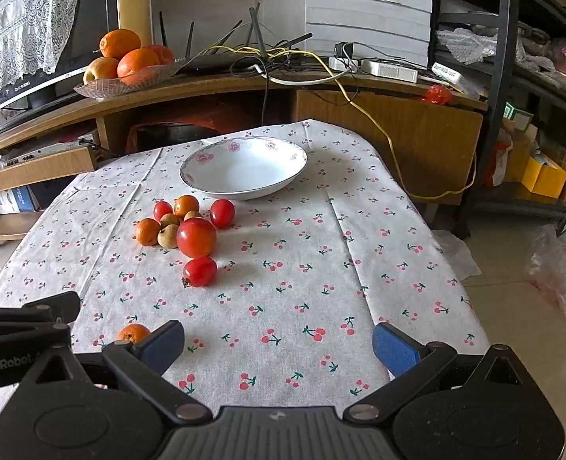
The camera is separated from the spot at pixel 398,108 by 21 in.
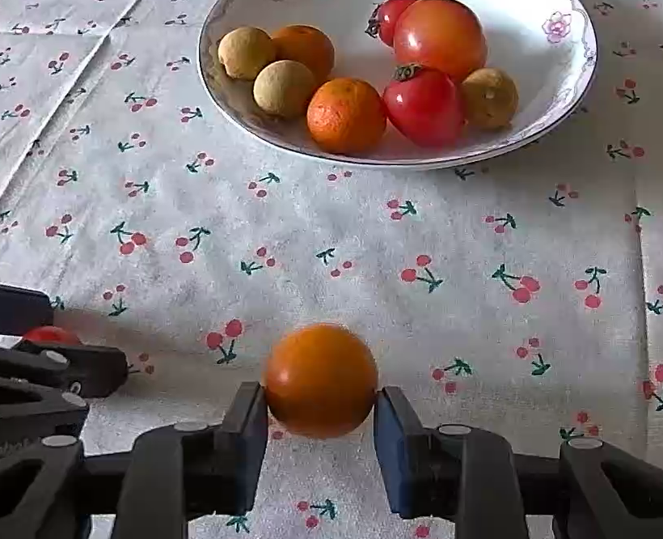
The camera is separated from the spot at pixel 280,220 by 10 in.
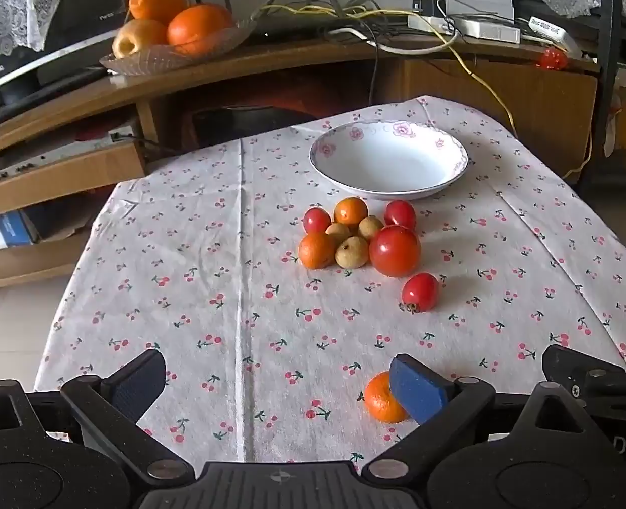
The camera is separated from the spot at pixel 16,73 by 21 in.
